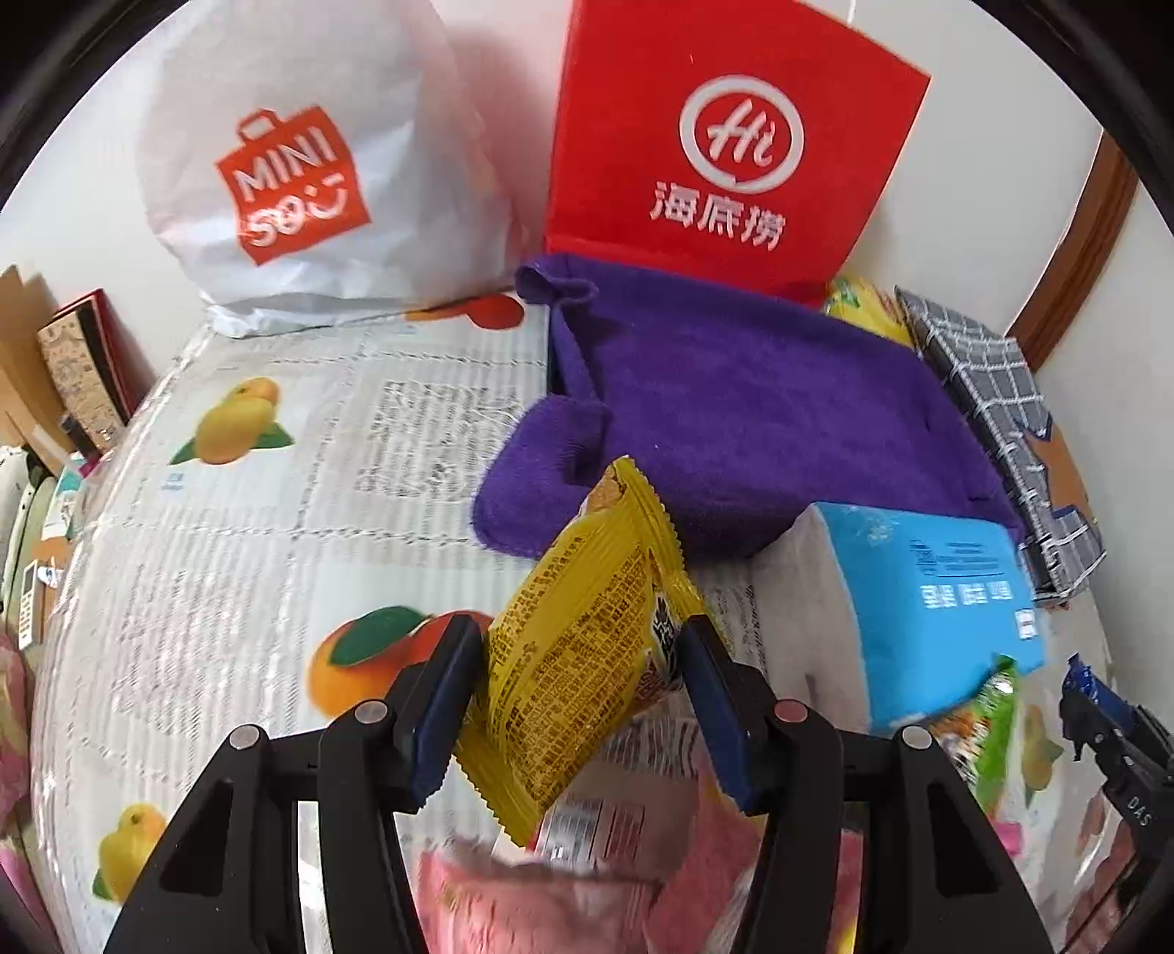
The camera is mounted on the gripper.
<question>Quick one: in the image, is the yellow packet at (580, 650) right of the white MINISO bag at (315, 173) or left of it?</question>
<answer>right</answer>
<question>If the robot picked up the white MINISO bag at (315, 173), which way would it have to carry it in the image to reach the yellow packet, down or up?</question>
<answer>down</answer>
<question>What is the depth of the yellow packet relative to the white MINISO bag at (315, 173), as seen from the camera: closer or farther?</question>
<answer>closer</answer>
